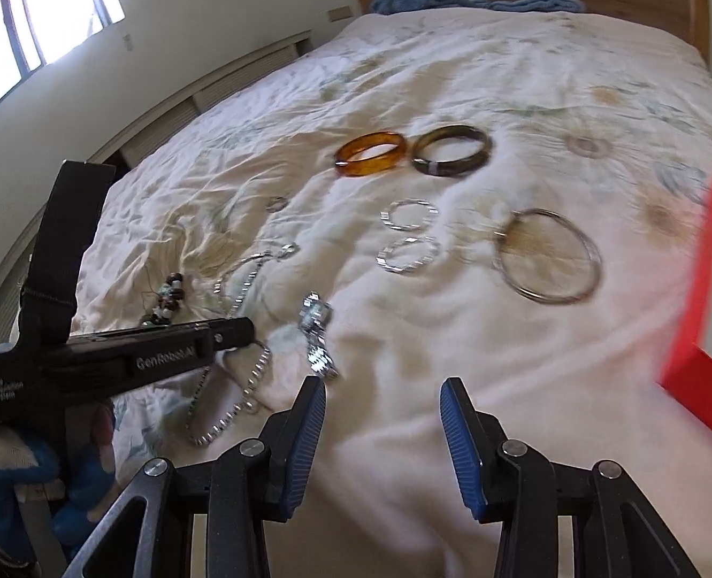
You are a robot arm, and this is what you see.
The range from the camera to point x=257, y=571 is 3.9 cm.
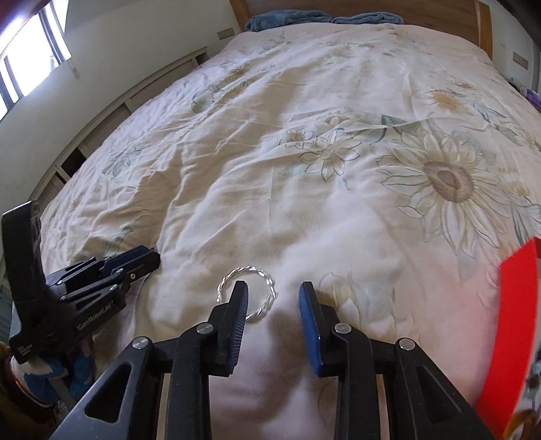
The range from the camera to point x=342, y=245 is 13.1 cm.
